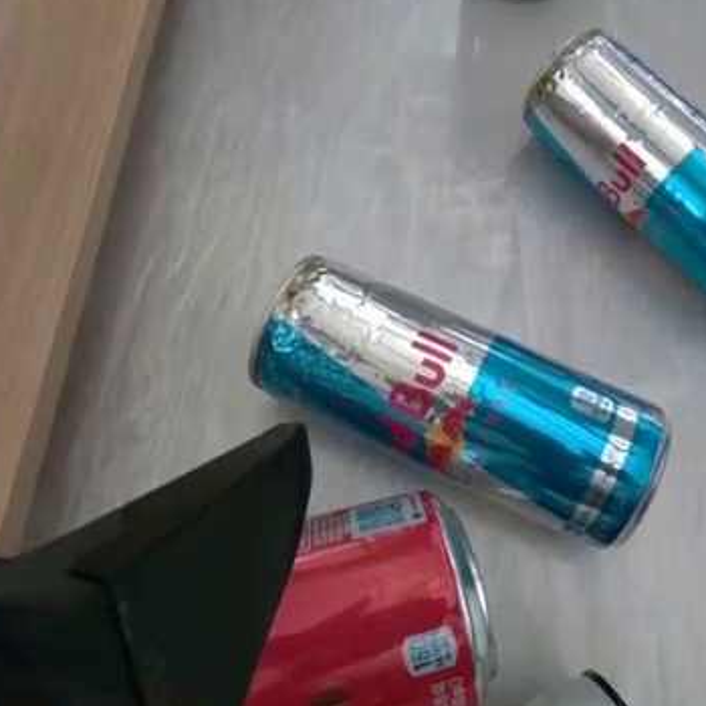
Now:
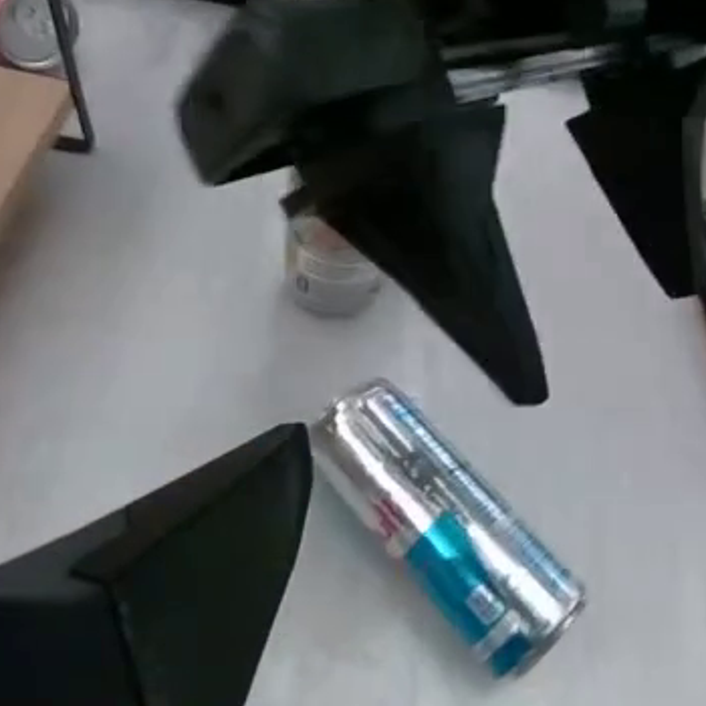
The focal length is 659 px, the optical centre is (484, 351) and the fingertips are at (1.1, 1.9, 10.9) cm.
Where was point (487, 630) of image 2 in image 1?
out of view
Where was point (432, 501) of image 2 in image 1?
[670, 146]
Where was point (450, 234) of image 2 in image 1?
out of view
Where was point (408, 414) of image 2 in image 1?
[634, 62]
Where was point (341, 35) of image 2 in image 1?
out of view
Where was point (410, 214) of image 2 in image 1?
out of view
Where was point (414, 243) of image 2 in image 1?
out of view
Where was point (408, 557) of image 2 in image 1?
[646, 207]
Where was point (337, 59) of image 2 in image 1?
out of view
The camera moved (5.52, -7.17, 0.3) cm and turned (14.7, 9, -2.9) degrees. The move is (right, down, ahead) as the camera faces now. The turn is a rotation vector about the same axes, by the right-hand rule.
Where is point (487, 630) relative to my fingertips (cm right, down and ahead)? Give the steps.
Same point in image 1: out of view, so can't triangulate
Estimated depth ≈ 26.2 cm
Right of the camera = (x − centre x) × depth / focal length = (487 − 484) × 26.2 / 659 = 0.1 cm
Down from the camera = (y − centre y) × depth / focal length = (630 − 351) × 26.2 / 659 = 11.1 cm
Offset = (right, down, depth) − fingertips = (0.1, 11.1, 26.2) − (1.1, 1.9, 10.9) = (-1.0, 9.2, 15.3) cm
Between the fingers? no
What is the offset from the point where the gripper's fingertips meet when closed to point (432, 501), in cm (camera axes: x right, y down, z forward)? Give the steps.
Same point in image 1: (670, 146)
Lens distortion: small
Corrected for the turn = (670, 146) rotated by (-14.7, -9, 2.9) degrees = (561, 331)
Disparity in y = 331 − 501 = -170 px
Pixels from centre = 331 − 351 = -20 px
Depth = (focal length × move down − pixels from centre × move ahead) / disparity = (659 × (-7.17) − (-20) × 0.3) / (-170) = (-4725.03 − (-6)) / (-170) = -4719.03 / (-170) = 27.8 cm
Right of the camera = (x − centre x) × depth / focal length = (432 − 484) × 27.8 / 659 = -2.2 cm
Down from the camera = (y − centre y) × depth / focal length = (501 − 351) × 27.8 / 659 = 6.3 cm
Offset = (right, down, depth) − fingertips = (-2.2, 6.3, 27.8) − (1.1, 1.9, 10.9) = (-3.3, 4.4, 16.9) cm
Between the fingers? no
